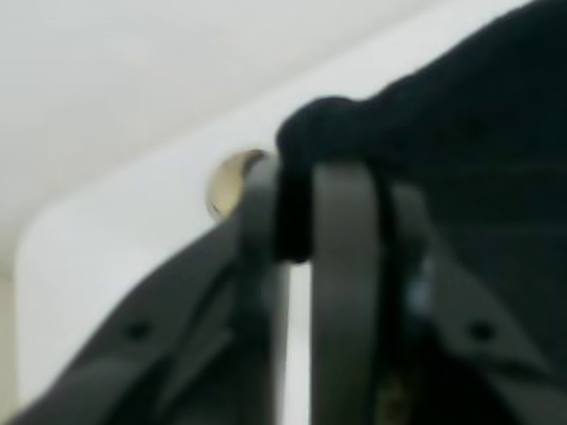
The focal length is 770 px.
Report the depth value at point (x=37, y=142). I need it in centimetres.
Close to 67.8 centimetres.
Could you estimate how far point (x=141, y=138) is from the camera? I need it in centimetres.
67.8 centimetres.
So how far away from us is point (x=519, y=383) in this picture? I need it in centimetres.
7.7 centimetres from the camera.
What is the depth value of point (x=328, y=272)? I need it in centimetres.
Maybe 9.4 centimetres.
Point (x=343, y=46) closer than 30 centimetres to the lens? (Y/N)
N.
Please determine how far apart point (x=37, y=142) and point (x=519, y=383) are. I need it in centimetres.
I get 65.0 centimetres.
